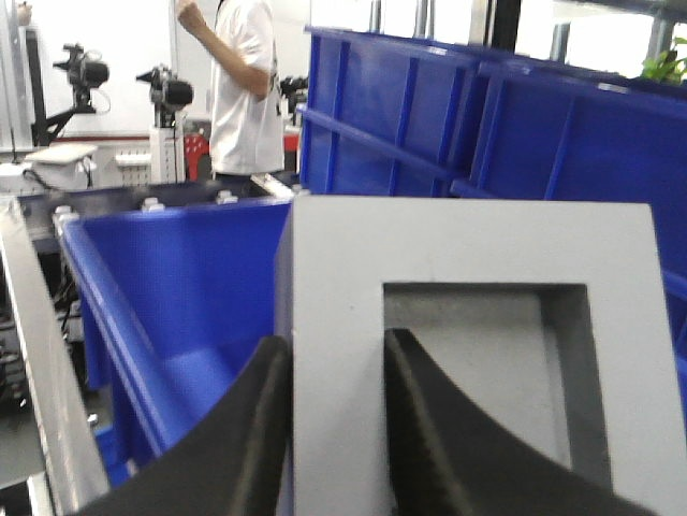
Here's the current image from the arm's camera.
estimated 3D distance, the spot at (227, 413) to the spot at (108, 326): 298 mm
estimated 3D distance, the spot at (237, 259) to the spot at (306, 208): 469 mm
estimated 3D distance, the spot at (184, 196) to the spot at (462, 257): 966 mm
